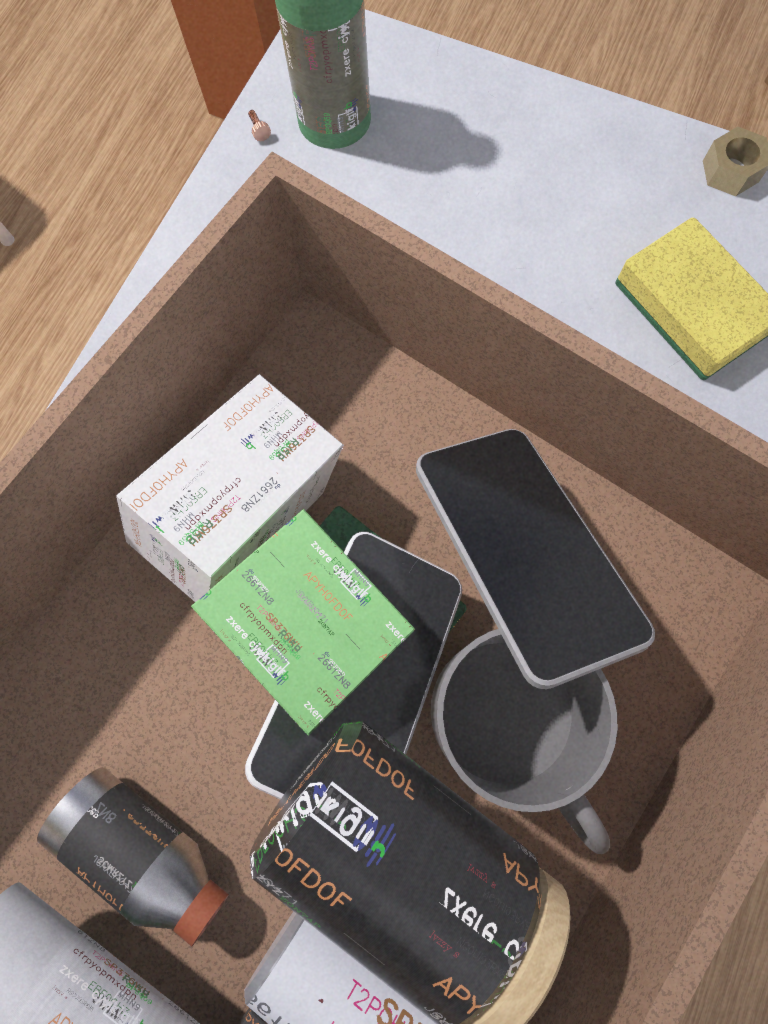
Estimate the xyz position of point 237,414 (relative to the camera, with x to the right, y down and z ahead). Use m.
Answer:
(-0.082, -0.055, 0.392)

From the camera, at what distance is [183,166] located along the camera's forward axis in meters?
1.537

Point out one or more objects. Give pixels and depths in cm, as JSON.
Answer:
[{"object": "box", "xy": [303, 620], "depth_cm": 34.1}, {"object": "phone", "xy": [533, 559], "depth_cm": 36.8}]

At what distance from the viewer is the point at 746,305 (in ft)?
1.535

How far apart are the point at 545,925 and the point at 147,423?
0.341m

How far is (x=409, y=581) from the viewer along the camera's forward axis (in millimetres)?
407

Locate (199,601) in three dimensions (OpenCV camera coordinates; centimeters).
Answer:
(-8.8, 4.3, 33.4)

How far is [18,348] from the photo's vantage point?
1434 mm

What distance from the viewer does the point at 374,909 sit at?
0.869 feet

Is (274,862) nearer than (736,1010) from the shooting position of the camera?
Yes

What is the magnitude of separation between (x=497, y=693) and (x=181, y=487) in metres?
0.225

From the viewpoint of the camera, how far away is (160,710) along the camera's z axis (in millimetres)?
436

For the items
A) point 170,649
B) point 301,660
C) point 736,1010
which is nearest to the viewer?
point 301,660

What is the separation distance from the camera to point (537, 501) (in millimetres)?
389

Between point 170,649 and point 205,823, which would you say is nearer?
point 205,823

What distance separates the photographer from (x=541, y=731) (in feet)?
1.387

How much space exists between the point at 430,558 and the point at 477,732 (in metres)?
0.112

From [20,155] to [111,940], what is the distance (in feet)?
5.537
